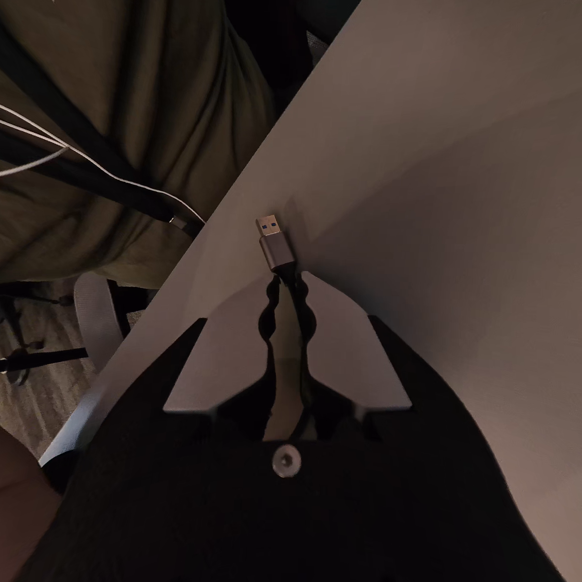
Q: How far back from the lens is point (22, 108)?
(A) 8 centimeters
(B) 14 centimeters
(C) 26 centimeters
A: B
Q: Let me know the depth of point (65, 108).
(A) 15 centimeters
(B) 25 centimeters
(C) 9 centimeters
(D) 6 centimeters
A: A
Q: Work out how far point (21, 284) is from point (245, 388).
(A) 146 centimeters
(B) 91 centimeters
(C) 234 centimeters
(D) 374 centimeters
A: C
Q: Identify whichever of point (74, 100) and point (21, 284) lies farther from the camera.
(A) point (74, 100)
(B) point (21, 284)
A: B
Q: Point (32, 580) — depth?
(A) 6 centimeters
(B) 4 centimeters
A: B
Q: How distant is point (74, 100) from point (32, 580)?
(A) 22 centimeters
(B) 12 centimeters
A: A
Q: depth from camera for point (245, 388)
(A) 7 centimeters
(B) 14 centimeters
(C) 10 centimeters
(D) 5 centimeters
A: A
